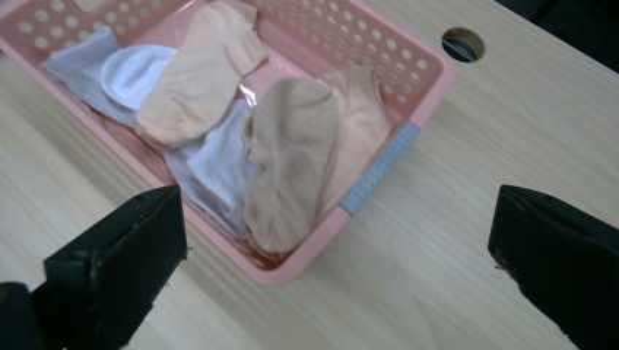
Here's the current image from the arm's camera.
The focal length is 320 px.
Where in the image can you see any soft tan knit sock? (292, 156)
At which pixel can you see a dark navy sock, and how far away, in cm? not visible
